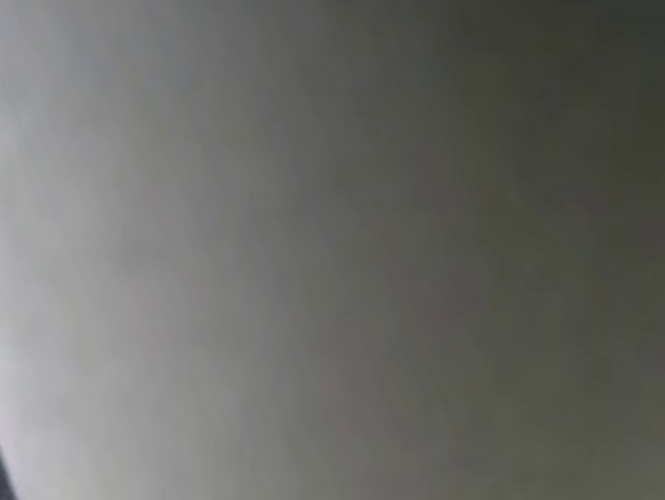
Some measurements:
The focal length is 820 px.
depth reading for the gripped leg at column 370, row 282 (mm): 48
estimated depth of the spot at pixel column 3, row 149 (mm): 46
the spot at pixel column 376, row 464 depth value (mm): 52
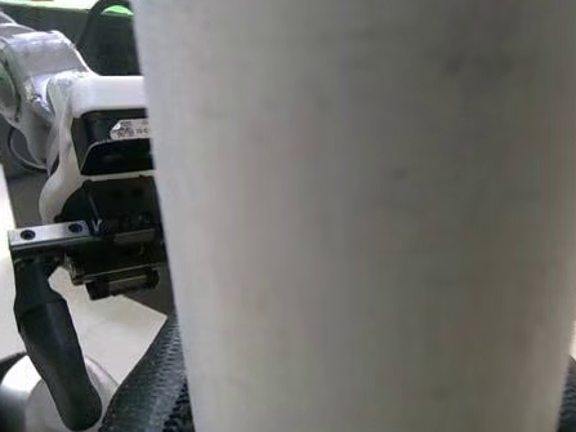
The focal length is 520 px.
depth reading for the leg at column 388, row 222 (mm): 48
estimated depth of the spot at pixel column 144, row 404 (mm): 64
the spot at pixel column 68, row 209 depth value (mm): 248
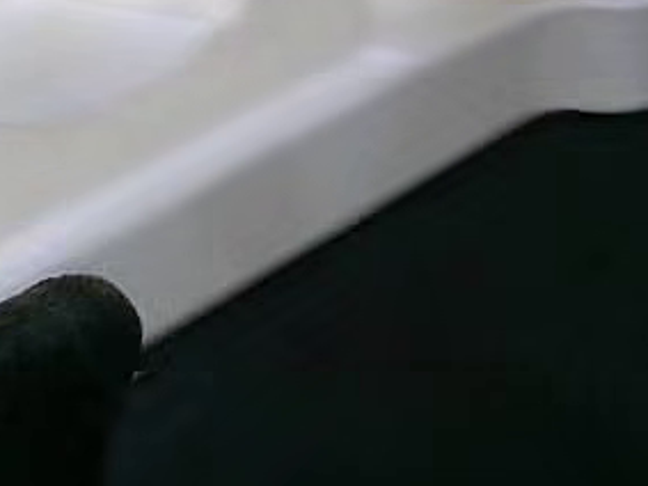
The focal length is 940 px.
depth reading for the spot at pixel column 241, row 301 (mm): 223
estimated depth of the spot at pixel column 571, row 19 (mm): 216
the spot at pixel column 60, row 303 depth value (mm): 88
